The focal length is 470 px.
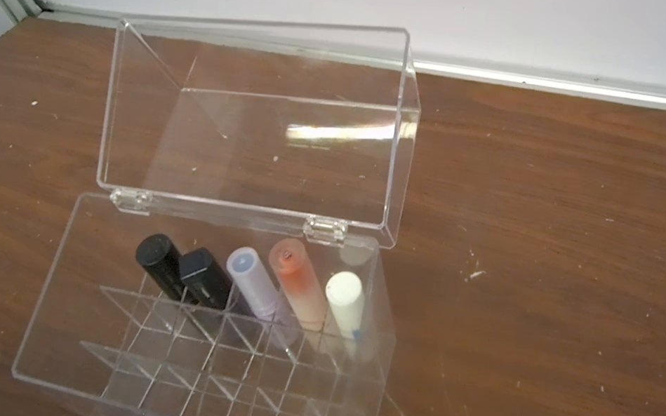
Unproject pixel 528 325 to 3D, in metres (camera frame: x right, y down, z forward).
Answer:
(0.129, 0.072, 0.297)

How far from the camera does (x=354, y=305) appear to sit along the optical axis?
259mm

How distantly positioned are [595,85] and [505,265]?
0.690 ft

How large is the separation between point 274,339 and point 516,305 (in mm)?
162

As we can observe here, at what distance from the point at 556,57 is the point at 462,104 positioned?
98 mm

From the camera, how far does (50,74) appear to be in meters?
0.60

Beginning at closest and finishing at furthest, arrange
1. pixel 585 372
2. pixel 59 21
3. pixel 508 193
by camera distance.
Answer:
1. pixel 585 372
2. pixel 508 193
3. pixel 59 21

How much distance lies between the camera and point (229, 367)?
1.042ft

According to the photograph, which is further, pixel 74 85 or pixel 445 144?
pixel 74 85

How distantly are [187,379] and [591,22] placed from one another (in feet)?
1.37

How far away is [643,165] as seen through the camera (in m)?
0.36

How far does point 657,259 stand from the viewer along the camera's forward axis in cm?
30.8

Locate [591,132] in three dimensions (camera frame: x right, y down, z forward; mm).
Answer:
(225, -61, 388)

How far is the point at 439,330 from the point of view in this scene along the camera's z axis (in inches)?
12.06

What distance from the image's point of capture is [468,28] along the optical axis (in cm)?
44.7

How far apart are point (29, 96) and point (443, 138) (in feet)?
1.57

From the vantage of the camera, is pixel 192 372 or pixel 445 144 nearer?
pixel 192 372

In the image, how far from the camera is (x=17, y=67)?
2.047 ft

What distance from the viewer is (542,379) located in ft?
0.91

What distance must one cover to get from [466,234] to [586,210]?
0.308 feet

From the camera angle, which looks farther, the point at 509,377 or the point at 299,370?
the point at 299,370

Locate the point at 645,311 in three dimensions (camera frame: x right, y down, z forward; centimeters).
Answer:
(20.4, 6.3, 28.8)

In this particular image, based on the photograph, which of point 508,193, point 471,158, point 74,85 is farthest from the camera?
point 74,85
